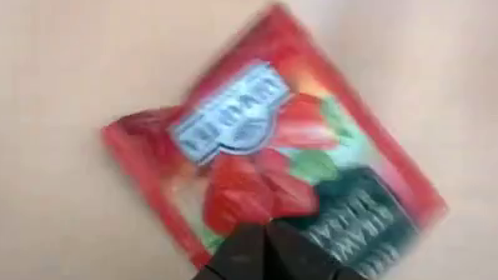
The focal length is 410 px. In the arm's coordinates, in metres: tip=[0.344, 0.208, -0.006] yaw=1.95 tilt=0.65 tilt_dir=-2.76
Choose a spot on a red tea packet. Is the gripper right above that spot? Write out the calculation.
Red tea packet: at (276, 159)
Where the gripper would land: (262, 228)
Offset right in the image ≈ 0.004 m
Offset up in the image ≈ 0.018 m
Image right, in the arm's axes = (cos(yaw), sin(yaw)) = (cos(1.95), sin(1.95)) = (-0.370, 0.929)
Image up, in the arm's axes = (-sin(yaw), cos(yaw)) = (-0.929, -0.370)
Move = offset right * image right + offset up * image up = 0.004 * (-0.370, 0.929) + 0.018 * (-0.929, -0.370) = (-0.018, -0.003) m
Target = tip + move = (0.344, 0.208) + (-0.018, -0.003) = (0.326, 0.205) m
Length of the move = sqrt((-0.018)^2 + (-0.003)^2) = 0.018 m
Lined up (within 0.02 m)? 0.018 < 0.02, so yes
